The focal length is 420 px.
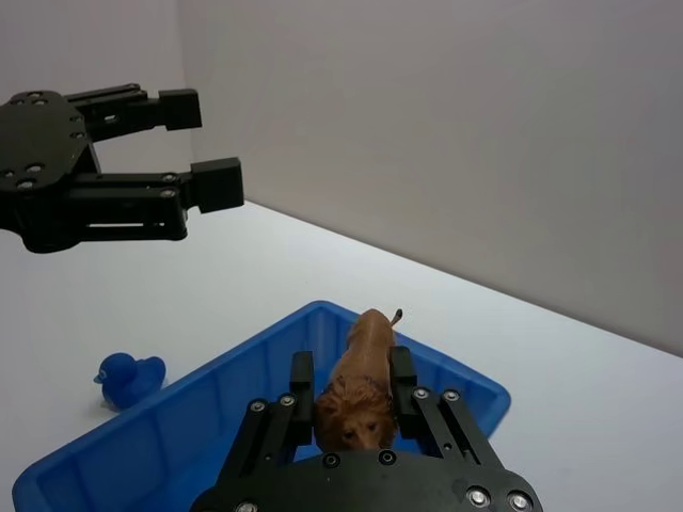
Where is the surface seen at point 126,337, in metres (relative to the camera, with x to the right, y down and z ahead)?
(-0.228, 0.087, 0.445)

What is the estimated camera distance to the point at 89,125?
0.196m

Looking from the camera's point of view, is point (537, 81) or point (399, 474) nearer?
point (399, 474)

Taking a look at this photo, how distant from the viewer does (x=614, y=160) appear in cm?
41.1

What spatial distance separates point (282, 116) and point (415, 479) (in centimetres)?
64.4

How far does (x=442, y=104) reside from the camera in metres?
0.505

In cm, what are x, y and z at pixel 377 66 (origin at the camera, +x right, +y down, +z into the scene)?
(4.8, -24.7, 54.4)

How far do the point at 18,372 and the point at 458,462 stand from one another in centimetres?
44.9

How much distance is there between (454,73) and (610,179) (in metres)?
0.206

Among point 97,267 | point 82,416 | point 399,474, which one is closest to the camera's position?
point 399,474

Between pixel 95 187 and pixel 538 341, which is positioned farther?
pixel 538 341

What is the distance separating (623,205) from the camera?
41.8cm

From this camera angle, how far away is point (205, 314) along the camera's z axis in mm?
482

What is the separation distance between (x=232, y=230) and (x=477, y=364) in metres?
0.426

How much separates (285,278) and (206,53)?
467mm

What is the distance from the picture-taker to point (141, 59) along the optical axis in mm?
721

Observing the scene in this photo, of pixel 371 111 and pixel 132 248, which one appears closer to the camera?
pixel 371 111

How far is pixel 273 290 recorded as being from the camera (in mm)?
524

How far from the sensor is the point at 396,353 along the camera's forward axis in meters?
0.167

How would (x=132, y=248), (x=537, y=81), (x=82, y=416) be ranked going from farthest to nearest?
(x=132, y=248), (x=537, y=81), (x=82, y=416)

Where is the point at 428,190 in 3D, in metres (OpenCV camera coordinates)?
(0.116, -0.087, 0.554)

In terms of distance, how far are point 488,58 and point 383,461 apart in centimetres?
46.1

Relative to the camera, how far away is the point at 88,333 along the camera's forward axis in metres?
0.451
